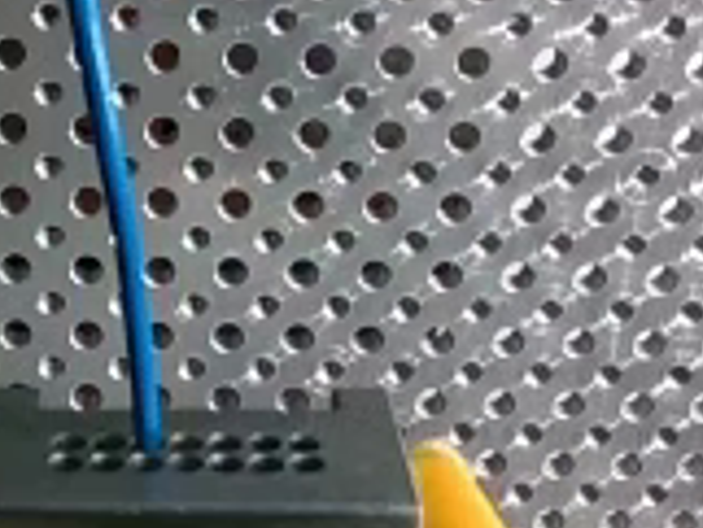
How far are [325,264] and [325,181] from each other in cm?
2.4

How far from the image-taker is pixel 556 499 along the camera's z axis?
1.335 ft

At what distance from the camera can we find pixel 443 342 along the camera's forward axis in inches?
15.11

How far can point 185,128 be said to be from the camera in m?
0.345

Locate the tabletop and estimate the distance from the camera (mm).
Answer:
(657, 172), 373 mm

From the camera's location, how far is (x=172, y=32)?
335mm

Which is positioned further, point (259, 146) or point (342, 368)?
point (342, 368)

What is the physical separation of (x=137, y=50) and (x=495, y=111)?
0.096 metres

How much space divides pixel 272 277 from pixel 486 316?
0.062 m

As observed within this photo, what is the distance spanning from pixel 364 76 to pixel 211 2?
1.76 inches

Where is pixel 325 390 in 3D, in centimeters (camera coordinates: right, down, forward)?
(-0.8, 3.7, 38.2)

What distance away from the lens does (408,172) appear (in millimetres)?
359

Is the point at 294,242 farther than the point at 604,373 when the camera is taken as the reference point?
No

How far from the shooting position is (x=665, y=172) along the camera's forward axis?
1.217ft

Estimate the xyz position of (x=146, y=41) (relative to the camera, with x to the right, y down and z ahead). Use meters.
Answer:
(-0.052, -0.057, 0.334)

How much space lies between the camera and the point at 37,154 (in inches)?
13.41

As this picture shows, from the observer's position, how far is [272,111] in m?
0.347

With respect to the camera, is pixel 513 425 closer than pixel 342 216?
No

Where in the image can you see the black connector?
(189,473)
